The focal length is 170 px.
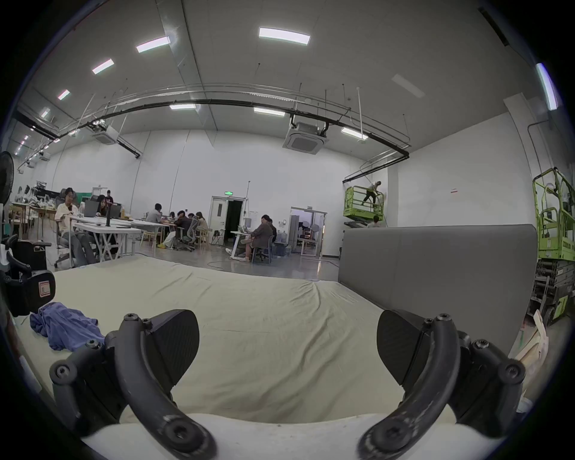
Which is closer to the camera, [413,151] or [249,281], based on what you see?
[249,281]

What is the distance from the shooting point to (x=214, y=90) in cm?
396.2

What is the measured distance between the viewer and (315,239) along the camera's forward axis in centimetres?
782.1

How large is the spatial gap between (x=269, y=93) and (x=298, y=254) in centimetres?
641.7

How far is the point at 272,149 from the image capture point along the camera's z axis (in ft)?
23.978

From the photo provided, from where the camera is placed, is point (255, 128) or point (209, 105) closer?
point (209, 105)

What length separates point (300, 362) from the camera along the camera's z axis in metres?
0.425

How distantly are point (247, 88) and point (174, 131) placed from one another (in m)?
5.060

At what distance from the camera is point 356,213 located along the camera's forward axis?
21.535 feet

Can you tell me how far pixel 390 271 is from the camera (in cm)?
87.1

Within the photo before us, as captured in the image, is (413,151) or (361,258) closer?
(361,258)

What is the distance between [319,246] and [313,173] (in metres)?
3.405

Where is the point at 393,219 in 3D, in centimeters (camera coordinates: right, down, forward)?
(497.4, -50.4, 702.7)

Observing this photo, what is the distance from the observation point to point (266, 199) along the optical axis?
7.274 meters

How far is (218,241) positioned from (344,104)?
7.097m

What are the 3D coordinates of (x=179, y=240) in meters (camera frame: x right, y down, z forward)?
(-3.189, 0.322, 4.397)

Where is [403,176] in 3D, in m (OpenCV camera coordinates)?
(5.626, -2.602, 6.725)

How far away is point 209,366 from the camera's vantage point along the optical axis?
1.128 feet

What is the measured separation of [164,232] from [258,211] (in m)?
3.920

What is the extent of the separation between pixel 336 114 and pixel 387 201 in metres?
4.528

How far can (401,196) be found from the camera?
6881mm

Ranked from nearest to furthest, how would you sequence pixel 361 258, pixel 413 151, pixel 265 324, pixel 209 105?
1. pixel 265 324
2. pixel 361 258
3. pixel 209 105
4. pixel 413 151

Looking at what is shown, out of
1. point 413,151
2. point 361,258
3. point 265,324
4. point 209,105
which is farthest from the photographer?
point 413,151
